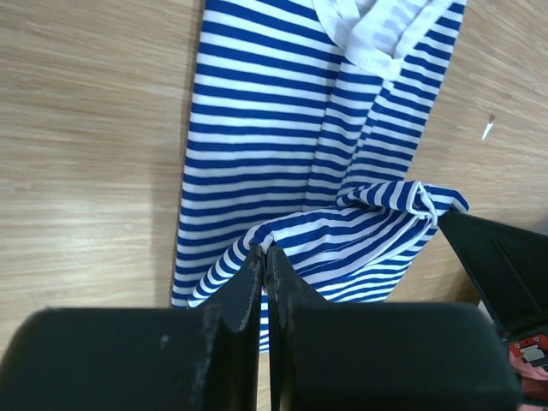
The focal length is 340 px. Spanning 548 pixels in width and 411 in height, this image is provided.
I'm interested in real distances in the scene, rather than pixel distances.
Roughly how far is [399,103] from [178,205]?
0.170 metres

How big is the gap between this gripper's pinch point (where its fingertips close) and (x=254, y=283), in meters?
0.056

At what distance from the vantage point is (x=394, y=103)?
0.240m

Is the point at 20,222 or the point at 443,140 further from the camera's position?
the point at 443,140

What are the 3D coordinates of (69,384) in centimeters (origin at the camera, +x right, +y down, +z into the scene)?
(-1.8, 1.5, 2.9)

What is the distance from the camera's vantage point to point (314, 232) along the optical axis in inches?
7.51

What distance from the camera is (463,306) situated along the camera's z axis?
0.034 m

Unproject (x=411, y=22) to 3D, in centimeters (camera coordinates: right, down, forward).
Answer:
(9.1, -12.3, 22.2)

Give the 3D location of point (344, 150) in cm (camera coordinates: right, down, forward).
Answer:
(4.6, -3.8, 22.2)

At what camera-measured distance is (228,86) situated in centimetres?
17.9

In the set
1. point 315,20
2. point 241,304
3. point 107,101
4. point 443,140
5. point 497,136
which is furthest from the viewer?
point 497,136

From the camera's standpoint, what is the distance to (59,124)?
0.151 metres

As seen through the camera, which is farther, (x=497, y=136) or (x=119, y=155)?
(x=497, y=136)

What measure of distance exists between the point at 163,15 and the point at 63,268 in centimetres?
13.8

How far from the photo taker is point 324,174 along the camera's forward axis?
0.228 metres

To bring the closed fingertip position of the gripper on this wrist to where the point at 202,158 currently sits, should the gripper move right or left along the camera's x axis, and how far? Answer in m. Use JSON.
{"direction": "left", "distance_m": 0.037}

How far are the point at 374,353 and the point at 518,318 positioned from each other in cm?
22.0

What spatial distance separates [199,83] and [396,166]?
0.547 feet

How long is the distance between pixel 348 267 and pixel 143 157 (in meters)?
0.131

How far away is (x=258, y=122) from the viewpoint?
0.647 ft

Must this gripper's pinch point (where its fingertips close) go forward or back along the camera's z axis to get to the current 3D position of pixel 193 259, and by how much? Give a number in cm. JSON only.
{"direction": "forward", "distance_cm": 5.7}

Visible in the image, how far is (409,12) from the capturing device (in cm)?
21.9

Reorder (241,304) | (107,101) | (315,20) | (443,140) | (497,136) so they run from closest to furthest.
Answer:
(241,304) < (107,101) < (315,20) < (443,140) < (497,136)

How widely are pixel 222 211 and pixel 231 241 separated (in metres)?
0.023

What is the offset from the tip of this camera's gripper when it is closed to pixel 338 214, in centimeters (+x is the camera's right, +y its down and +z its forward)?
(4.2, -1.4, 5.6)

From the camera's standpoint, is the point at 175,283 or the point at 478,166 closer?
the point at 175,283

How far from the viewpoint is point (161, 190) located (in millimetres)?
188
